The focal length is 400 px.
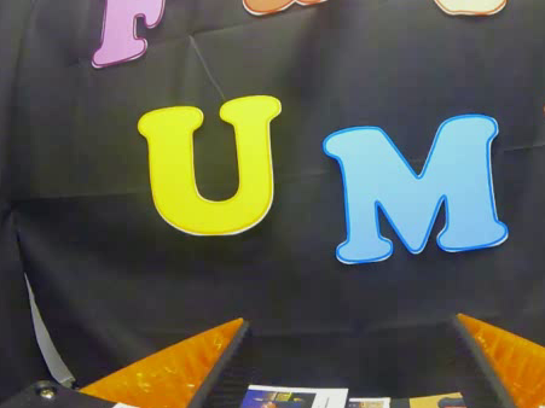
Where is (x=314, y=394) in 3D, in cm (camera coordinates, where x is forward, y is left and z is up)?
(66.0, -5.9, -40.8)

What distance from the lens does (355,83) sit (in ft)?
2.497

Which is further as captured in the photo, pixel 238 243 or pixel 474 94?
pixel 238 243

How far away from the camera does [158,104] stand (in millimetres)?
896

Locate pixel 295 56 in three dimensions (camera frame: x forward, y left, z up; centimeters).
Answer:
(79.4, -3.9, 36.1)

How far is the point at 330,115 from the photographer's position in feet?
2.572

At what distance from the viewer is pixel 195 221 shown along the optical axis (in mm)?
879

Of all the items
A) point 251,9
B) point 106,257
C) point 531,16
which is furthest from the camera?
point 106,257

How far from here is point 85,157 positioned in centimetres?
95.1

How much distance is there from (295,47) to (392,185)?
397mm

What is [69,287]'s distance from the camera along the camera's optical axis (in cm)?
97.7

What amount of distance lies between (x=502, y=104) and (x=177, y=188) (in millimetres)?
732

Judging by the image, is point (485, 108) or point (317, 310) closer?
point (485, 108)

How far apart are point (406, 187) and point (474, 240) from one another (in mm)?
186

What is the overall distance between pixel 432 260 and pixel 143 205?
25.99 inches

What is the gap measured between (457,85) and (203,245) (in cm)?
67.3

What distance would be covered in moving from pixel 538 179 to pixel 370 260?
39.5 cm

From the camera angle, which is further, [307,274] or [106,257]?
[106,257]

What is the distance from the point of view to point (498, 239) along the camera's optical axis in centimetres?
69.4

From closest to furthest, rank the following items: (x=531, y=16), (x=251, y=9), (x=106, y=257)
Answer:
(x=531, y=16) < (x=251, y=9) < (x=106, y=257)

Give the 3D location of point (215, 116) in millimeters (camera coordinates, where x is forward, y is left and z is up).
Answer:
(859, 131, 219)

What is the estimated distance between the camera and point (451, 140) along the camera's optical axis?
28.01 inches

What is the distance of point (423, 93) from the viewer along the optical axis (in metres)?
0.722
